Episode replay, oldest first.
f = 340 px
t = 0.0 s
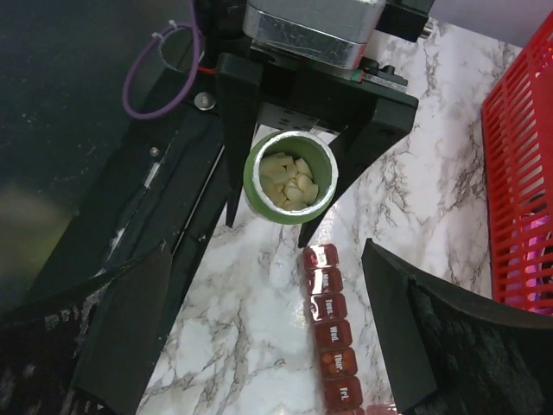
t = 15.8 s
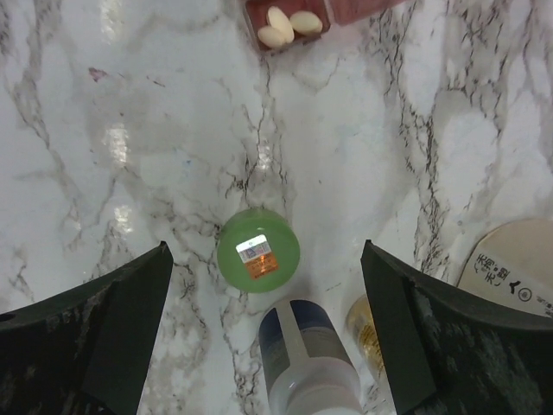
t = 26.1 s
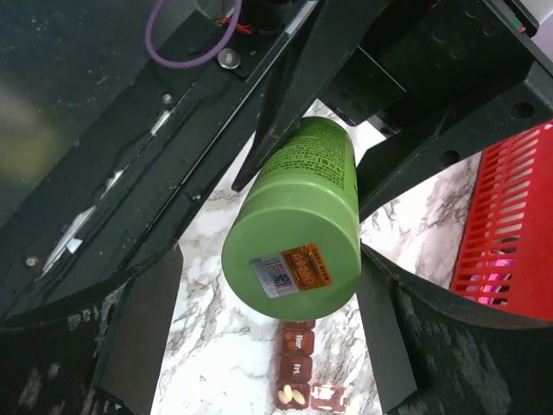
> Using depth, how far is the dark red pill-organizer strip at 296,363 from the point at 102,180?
roughly 12.0 inches
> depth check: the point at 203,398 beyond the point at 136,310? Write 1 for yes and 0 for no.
1
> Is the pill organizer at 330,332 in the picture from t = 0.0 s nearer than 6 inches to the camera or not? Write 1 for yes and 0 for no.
0
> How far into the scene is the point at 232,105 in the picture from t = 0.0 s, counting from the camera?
roughly 6.8 inches
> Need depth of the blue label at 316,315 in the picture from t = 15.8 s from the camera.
roughly 8.4 inches
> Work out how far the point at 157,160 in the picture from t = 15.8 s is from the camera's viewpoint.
roughly 7.6 inches
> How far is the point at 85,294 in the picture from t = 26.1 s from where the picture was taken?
roughly 3.6 inches
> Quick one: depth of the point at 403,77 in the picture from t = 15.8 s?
roughly 7.9 inches
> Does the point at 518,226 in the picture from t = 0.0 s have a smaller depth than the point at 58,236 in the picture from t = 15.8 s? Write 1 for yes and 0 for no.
0
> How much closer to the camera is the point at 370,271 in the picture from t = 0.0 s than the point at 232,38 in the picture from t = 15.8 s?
1.7 inches
